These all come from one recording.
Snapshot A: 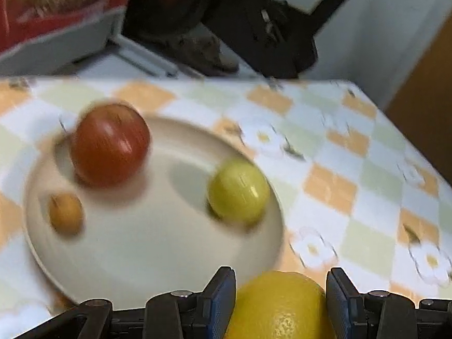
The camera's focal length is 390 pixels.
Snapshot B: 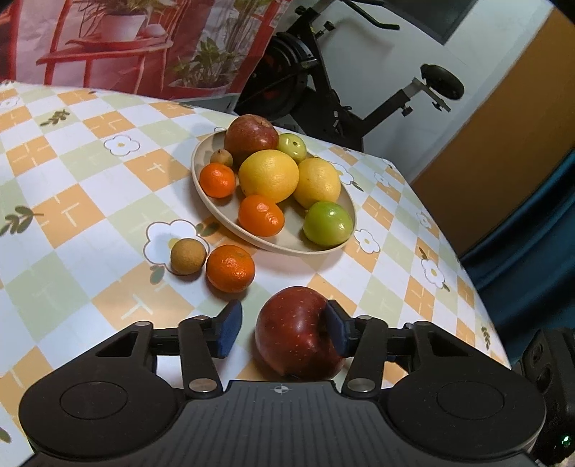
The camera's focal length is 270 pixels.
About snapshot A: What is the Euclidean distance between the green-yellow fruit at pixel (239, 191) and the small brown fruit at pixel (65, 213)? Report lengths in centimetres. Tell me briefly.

Somewhere around 12.9 cm.

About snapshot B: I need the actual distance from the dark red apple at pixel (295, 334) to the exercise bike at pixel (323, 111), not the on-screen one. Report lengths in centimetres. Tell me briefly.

I get 121.8 cm.

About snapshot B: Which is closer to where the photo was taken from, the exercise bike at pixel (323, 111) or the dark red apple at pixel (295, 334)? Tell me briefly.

Looks like the dark red apple.

